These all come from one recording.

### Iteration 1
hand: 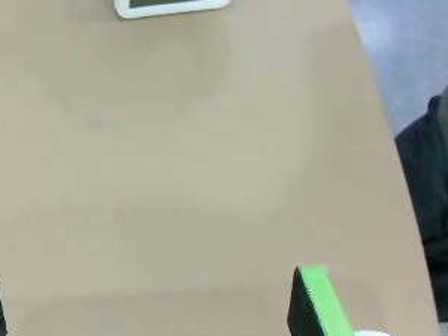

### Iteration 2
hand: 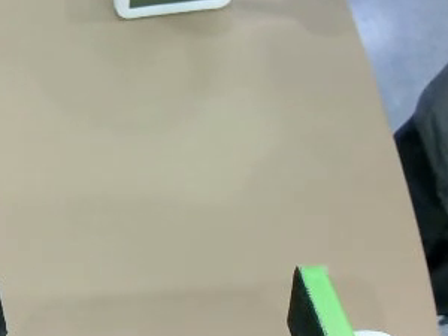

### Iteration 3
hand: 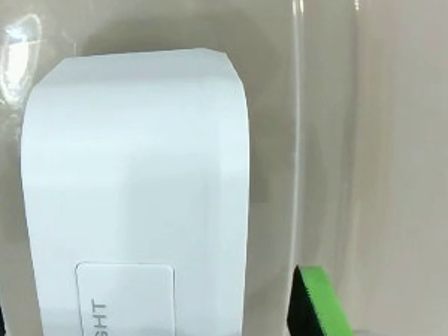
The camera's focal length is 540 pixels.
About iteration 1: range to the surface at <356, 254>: 21 inches
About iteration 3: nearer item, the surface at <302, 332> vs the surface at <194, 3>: The surface at <302, 332>
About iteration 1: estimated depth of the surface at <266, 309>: 19 inches
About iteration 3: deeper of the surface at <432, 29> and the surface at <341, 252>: The surface at <341, 252>
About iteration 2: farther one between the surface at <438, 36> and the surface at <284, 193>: The surface at <438, 36>
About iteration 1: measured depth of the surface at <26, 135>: 20 inches
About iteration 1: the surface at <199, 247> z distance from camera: 20 inches
